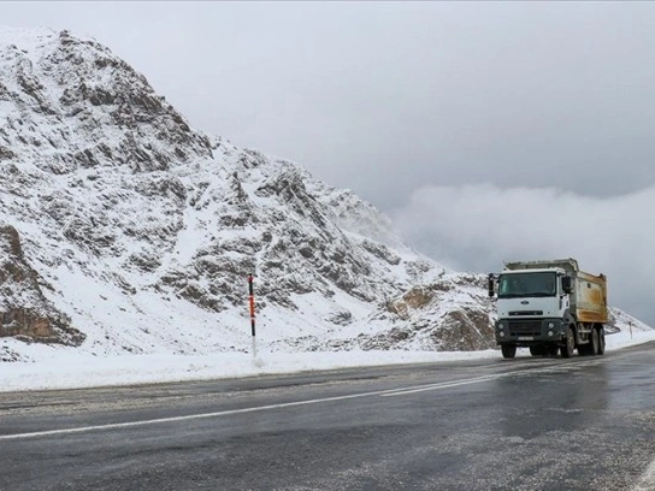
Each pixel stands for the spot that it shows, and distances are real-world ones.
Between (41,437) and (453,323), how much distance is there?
70.5 meters

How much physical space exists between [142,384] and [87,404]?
5552 mm

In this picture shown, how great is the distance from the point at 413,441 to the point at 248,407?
3.63 metres

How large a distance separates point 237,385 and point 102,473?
9.43 m

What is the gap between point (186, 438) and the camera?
6882 mm

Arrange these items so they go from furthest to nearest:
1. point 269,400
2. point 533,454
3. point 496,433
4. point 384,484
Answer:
point 269,400 → point 496,433 → point 533,454 → point 384,484

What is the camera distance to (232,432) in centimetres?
733

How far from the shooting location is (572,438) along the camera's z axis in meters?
6.84

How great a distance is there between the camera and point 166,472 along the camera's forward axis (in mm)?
5323

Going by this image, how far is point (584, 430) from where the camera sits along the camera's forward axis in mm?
7396

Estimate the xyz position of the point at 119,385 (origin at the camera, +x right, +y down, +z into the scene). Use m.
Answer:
(-4.61, 3.12, 15.47)

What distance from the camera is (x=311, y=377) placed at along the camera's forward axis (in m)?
17.3

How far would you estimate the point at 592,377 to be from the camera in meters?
15.3

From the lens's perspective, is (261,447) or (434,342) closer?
(261,447)

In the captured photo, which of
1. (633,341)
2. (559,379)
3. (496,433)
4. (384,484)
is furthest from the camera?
(633,341)

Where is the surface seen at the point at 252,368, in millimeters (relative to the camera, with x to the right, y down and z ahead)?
(-2213, 3632, 20586)

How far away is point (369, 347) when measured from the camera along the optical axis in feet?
246

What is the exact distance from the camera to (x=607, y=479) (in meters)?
5.11

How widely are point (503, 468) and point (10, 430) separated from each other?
17.4ft

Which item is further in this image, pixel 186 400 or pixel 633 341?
pixel 633 341

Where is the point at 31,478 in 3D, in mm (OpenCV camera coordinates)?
(-2191, 1728, 5148)

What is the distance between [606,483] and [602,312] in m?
30.8

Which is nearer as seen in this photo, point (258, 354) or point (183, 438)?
point (183, 438)
